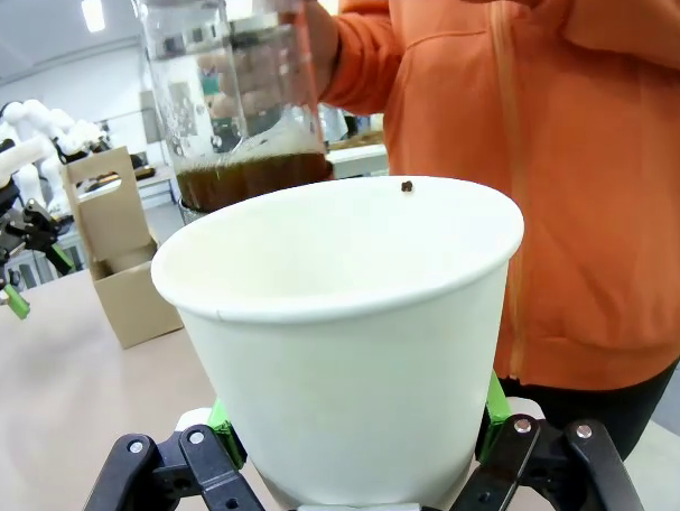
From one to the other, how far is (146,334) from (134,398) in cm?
11.8

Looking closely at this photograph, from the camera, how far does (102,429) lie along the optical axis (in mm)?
304

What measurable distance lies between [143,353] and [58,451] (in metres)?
0.162

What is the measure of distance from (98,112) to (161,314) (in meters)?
6.021

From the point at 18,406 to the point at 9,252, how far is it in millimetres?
172

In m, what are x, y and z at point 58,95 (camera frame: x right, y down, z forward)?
(-4.059, -2.334, 4.607)

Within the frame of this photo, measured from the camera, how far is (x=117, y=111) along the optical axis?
513.2cm

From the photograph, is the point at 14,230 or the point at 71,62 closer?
the point at 14,230

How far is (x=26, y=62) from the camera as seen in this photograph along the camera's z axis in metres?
3.785

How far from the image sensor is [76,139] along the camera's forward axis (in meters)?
1.755

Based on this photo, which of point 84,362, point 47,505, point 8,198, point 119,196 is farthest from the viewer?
point 119,196

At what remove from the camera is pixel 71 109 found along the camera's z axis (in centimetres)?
476.4

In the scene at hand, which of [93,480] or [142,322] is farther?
[142,322]

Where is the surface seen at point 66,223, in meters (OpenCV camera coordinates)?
(-1.512, -0.183, 1.910)

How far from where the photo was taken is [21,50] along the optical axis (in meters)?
3.288

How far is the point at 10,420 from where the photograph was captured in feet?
1.011

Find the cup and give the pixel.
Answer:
[352,354]

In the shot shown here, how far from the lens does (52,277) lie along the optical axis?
183.9cm
